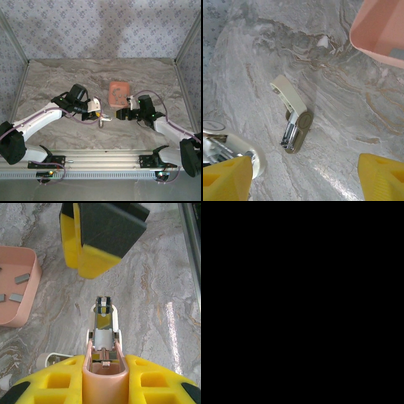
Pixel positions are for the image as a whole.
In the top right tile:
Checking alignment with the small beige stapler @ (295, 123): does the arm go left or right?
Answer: left
